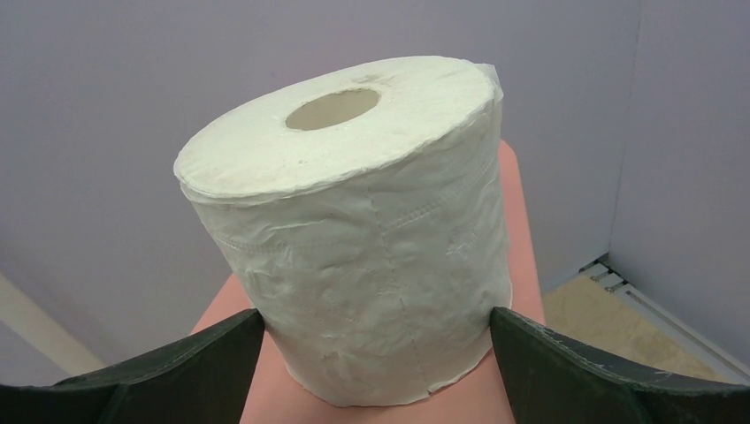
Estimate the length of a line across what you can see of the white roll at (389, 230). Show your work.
Real size ~ 8.1 cm
Edges: (240, 279), (501, 195)
Size in pixels = sqrt((501 - 240)**2 + (279 - 195)**2) = 274 px
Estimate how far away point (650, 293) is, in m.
0.608
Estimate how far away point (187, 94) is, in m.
0.319
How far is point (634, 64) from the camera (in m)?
0.486
